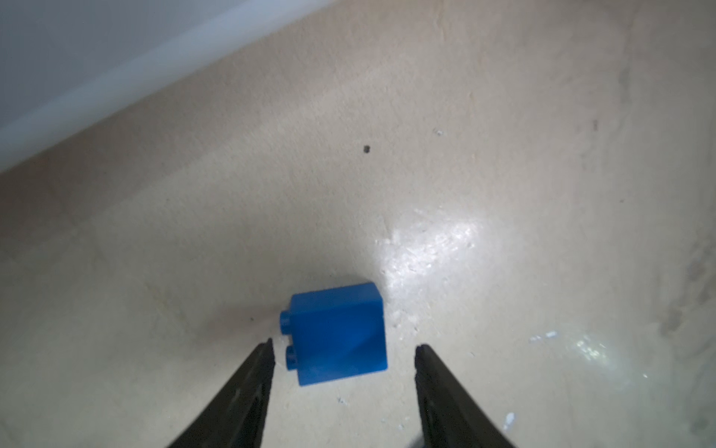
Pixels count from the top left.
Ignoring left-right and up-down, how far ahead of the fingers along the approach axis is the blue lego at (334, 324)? about 11mm
